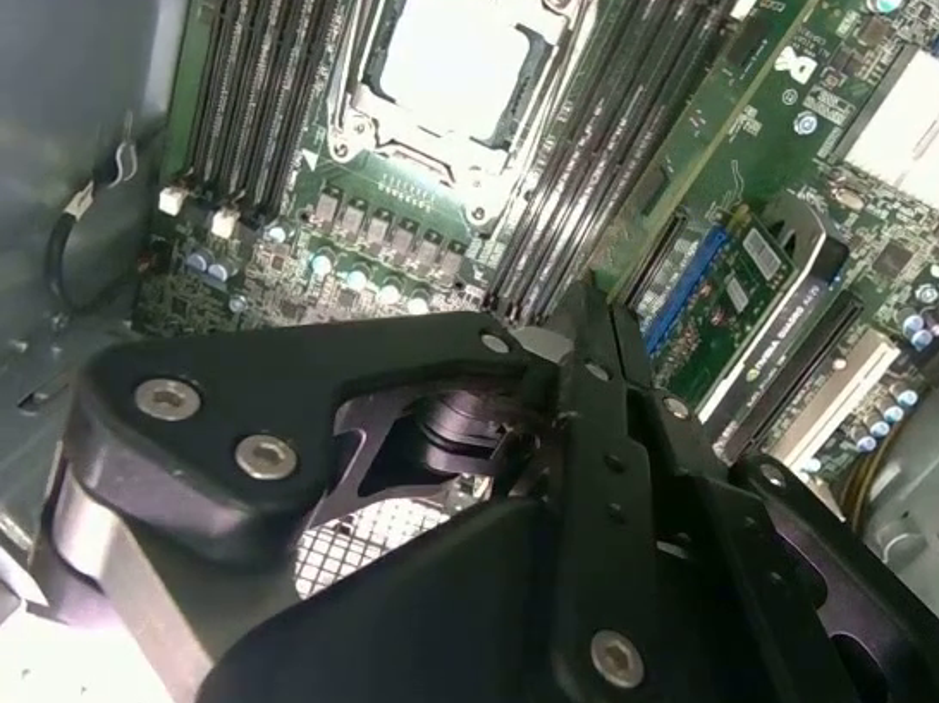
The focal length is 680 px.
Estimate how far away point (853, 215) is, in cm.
25.9
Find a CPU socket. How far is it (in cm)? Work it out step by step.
Location: (475, 38)
Edges: (370, 15), (560, 101)
Size in the image = √((560 − 370)² + (101 − 15)²) = 209 px
True size ≈ 7.0 cm
Depth = focal length × true size / size in the image = 680 × 7.0 / 209 = 22.8 cm
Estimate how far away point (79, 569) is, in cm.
7.6
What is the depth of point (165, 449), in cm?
6.8
